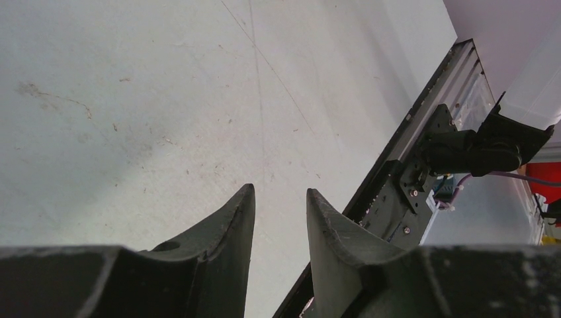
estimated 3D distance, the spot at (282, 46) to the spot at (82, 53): 18.1cm.
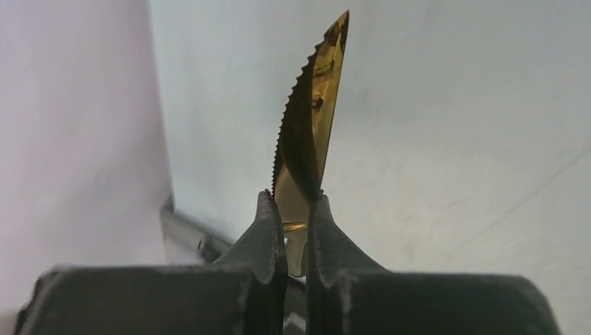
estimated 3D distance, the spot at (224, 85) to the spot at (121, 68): 33.7cm.
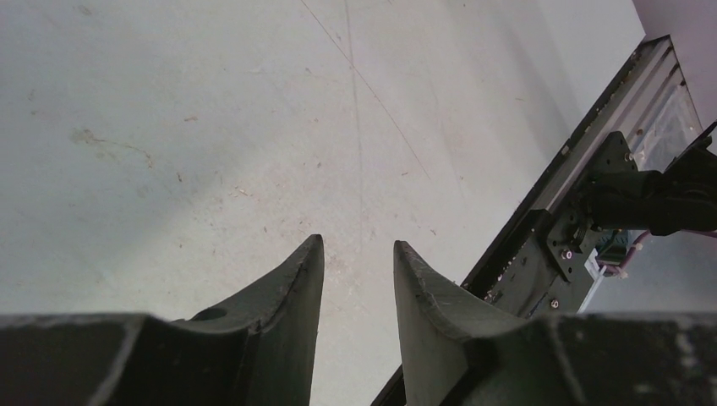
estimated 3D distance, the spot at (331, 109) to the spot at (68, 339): 25.5cm.
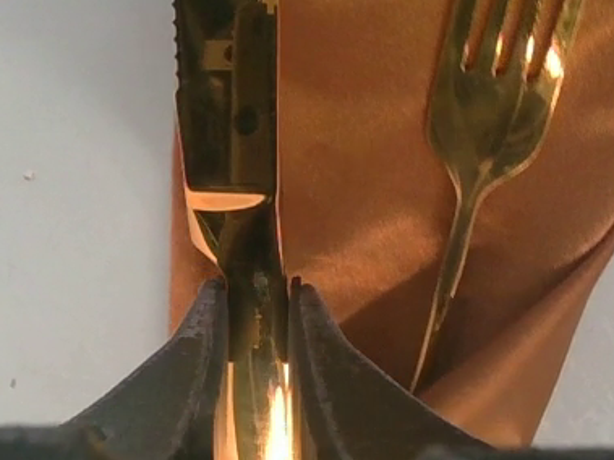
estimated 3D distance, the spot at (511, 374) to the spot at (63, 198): 11.4cm.
